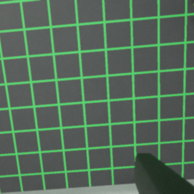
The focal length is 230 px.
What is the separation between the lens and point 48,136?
166 millimetres

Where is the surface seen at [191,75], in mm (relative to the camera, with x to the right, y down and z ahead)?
(64, -15, 166)

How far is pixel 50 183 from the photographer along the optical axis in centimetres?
17.4

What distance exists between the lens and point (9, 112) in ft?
0.521

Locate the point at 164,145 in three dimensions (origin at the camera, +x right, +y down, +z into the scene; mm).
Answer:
(49, 36, 176)

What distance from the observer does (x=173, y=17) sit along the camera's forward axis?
15.6cm

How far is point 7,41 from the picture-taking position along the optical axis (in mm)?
148

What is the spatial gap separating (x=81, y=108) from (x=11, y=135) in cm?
5.5

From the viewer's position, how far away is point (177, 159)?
179mm

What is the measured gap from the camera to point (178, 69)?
16.4 centimetres

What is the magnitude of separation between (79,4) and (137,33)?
4.2 centimetres

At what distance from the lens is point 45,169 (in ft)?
0.562

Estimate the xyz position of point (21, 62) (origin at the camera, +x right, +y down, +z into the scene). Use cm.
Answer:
(-5.1, -2.3, 15.2)

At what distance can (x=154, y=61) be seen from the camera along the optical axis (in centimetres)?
16.1
